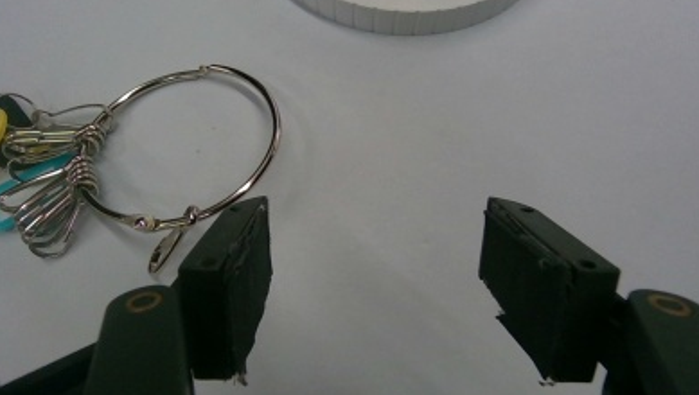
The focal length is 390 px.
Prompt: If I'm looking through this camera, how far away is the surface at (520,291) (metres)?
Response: 0.085

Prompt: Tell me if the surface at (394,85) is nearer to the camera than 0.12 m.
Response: nope

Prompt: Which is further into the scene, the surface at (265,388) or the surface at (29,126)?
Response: surface at (29,126)

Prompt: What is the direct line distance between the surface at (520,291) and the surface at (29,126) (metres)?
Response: 0.212

